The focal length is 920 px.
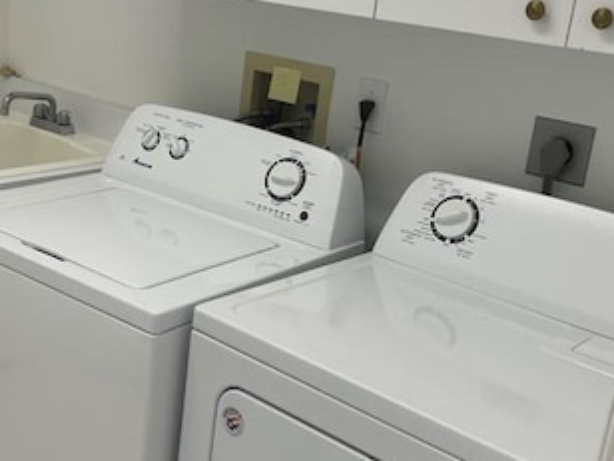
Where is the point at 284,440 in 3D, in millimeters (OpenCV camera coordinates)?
(-35, 301, 1328)

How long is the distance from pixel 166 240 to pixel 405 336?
53 cm

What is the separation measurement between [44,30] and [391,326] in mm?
1575

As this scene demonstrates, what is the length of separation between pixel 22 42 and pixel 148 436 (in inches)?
62.5

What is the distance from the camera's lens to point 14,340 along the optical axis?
1593mm

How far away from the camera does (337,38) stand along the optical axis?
1997 millimetres

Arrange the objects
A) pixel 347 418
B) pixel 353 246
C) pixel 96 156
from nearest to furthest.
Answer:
1. pixel 347 418
2. pixel 353 246
3. pixel 96 156

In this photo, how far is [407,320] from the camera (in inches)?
59.2

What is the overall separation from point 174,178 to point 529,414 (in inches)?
40.1

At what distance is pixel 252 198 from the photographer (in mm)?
1886

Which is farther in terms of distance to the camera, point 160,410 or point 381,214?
point 381,214

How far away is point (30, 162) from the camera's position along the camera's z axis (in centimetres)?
250

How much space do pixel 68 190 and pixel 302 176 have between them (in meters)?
0.53

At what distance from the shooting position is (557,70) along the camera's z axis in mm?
1729

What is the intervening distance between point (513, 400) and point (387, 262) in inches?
20.9

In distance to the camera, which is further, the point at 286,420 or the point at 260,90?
the point at 260,90

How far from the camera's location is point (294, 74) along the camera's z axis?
207 cm

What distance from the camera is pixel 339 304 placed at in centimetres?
153

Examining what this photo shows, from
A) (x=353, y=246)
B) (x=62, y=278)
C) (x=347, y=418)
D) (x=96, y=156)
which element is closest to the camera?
(x=347, y=418)

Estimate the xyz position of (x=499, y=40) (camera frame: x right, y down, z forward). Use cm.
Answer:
(36, -36, 179)

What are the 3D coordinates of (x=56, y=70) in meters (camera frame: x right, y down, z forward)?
(-0.71, -0.46, 2.55)

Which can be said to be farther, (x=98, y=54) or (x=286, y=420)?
(x=98, y=54)

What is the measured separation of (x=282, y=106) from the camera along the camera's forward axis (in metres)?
2.13
